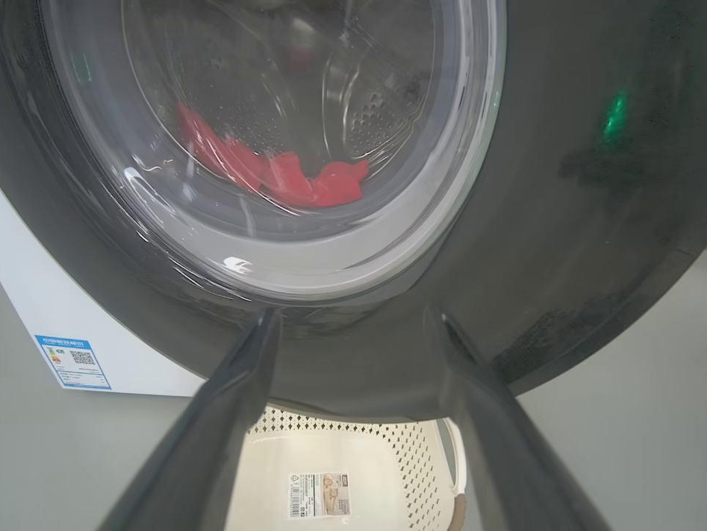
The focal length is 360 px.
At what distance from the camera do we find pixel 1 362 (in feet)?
1.771

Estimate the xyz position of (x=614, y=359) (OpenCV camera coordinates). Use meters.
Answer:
(0.535, 0.193, 0.725)

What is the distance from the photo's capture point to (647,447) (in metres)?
0.576

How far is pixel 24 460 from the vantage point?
0.443 m

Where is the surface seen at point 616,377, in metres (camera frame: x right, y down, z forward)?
(0.508, 0.218, 0.685)

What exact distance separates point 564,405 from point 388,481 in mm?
349

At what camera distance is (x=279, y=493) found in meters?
0.458

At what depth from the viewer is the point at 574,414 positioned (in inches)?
24.01

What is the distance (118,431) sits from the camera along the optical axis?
49.1 centimetres

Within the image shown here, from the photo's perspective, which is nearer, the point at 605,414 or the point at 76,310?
the point at 76,310

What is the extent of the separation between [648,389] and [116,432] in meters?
0.911

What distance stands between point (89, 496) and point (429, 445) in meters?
0.419

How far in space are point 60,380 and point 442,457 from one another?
52.4cm

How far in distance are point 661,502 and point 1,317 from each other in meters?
1.099

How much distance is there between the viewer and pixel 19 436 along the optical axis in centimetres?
46.4

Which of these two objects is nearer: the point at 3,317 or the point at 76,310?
the point at 76,310

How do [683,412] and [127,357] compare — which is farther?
[683,412]

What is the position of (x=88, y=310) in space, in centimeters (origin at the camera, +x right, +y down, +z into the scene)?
(-30.7, 5.3, 40.9)

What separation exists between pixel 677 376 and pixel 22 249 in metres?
1.086

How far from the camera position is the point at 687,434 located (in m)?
0.605

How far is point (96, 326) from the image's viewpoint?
1.395 feet
